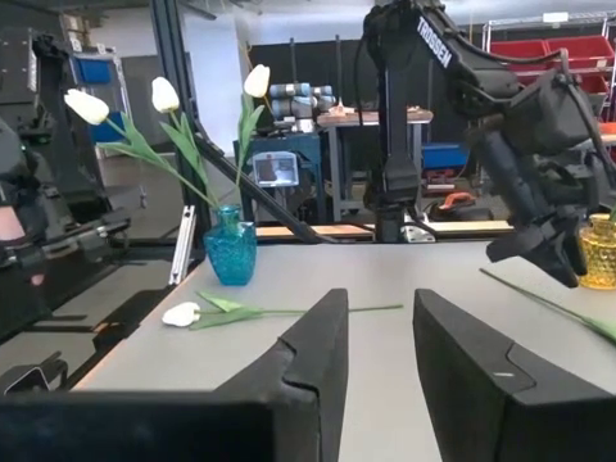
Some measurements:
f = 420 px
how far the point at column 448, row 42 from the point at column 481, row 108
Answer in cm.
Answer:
11.4 cm
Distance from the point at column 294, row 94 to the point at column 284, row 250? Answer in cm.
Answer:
211.0 cm
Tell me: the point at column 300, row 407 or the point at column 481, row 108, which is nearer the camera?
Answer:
the point at column 300, row 407
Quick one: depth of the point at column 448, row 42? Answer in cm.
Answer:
51.0 cm
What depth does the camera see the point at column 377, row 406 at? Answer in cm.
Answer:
39.1 cm
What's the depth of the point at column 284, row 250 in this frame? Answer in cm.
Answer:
81.2 cm
